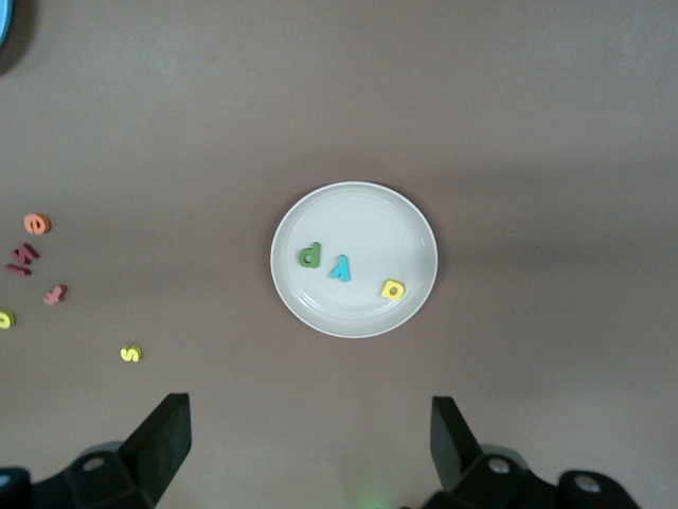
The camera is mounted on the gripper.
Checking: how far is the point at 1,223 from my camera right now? The depth is 0.518 m.
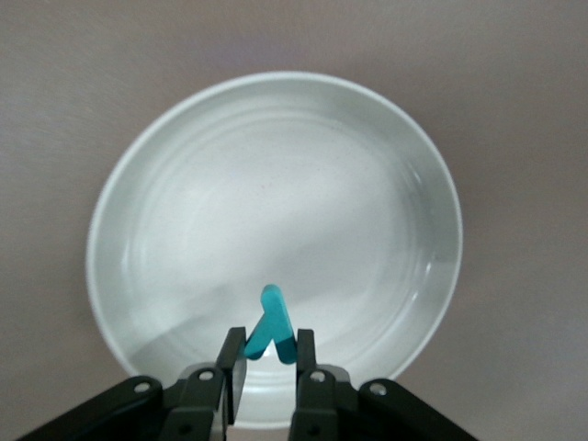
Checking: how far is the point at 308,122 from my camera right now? The depth is 0.186 m.
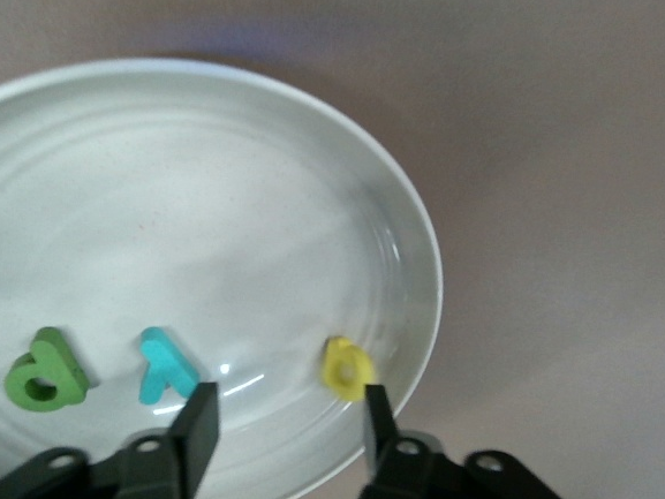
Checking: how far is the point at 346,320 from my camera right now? The depth is 0.195 m.
